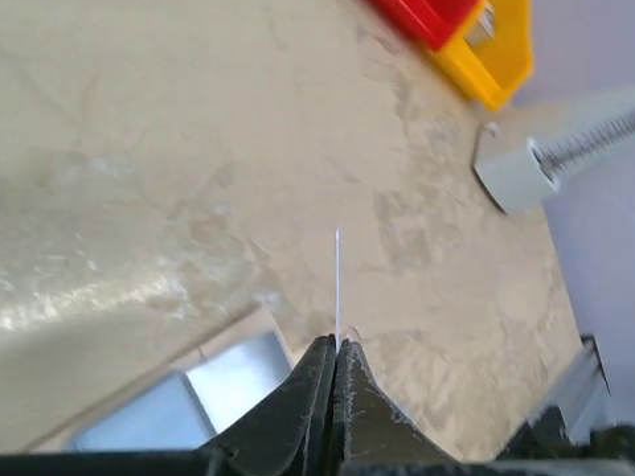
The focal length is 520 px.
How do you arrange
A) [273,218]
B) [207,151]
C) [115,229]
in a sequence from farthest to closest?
[273,218] > [207,151] > [115,229]

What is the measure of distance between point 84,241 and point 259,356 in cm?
11.7

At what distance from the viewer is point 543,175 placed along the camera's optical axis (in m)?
0.58

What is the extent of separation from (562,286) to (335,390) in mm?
724

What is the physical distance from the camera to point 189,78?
357 millimetres

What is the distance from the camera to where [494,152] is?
596 mm

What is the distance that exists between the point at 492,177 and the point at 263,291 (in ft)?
1.18

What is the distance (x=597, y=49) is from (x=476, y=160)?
24.7 centimetres

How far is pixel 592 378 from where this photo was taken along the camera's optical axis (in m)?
0.72

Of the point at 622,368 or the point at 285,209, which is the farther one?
the point at 622,368

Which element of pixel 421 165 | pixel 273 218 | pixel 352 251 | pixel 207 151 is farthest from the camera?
pixel 421 165

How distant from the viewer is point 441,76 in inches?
23.68

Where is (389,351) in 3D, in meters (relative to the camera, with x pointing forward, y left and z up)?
(0.434, -0.062, -0.097)

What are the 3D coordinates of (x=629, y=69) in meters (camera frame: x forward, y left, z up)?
(0.639, -0.403, 0.219)

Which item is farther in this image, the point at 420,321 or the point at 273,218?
the point at 420,321

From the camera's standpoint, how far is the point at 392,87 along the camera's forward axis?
1.722 ft

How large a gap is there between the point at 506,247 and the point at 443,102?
0.633 ft

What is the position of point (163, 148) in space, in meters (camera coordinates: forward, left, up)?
(0.332, 0.095, 0.055)

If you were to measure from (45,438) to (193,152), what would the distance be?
0.18 metres

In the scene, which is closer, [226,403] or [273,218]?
[226,403]

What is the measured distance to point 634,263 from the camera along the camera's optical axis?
0.68m

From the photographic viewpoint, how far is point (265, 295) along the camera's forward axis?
1.176 feet

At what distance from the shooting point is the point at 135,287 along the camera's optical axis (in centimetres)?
29.9
